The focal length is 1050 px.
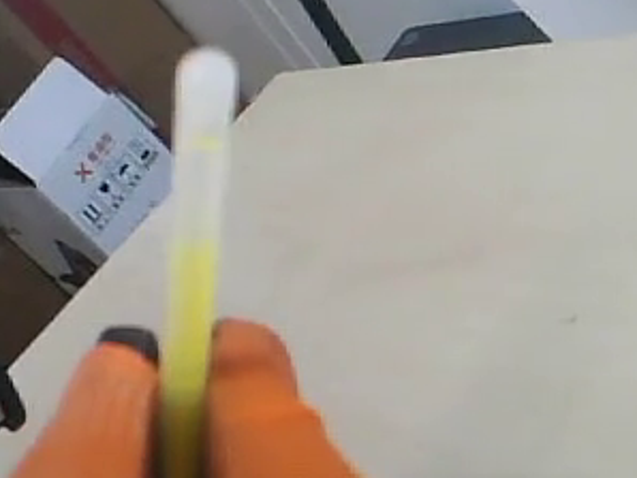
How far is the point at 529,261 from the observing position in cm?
60.9

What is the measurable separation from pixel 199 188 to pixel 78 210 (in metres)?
1.566

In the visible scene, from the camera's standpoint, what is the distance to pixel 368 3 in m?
1.489

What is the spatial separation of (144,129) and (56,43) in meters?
0.227

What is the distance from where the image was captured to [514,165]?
2.259 feet

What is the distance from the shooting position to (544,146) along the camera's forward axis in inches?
26.92

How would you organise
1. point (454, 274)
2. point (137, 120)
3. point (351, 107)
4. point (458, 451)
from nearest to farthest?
point (458, 451) < point (454, 274) < point (351, 107) < point (137, 120)

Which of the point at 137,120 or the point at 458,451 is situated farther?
the point at 137,120

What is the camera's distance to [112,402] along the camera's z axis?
9.6 cm

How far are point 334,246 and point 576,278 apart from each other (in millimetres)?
208

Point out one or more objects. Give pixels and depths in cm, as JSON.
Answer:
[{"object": "stick", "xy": [193, 214], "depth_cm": 9.7}]

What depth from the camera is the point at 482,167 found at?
27.88 inches

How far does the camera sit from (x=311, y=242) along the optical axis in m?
0.770

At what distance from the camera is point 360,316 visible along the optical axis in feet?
2.177

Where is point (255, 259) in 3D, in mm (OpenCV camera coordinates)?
(-47, 15, 798)

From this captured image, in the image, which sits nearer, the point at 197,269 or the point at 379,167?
the point at 197,269

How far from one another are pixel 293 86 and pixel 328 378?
0.453 m

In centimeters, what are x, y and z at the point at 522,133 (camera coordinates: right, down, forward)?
(13.3, -7.0, 71.2)
